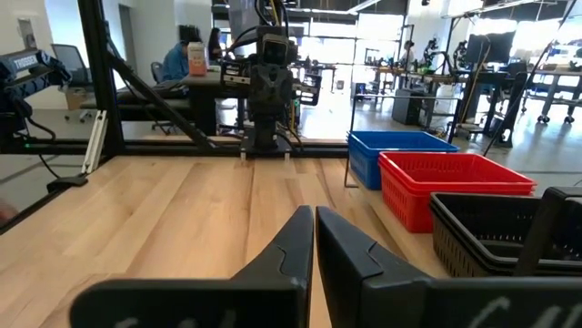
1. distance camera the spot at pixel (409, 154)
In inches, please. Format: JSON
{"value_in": 17.0}
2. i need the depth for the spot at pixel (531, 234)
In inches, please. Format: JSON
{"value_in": 6.8}
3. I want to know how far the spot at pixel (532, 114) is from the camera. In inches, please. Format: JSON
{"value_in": 186.2}
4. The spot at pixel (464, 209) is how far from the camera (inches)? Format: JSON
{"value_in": 12.2}
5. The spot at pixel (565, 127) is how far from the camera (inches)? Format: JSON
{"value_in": 177.2}
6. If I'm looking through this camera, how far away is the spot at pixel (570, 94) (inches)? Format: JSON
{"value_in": 166.6}
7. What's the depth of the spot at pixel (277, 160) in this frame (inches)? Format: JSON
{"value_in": 28.2}
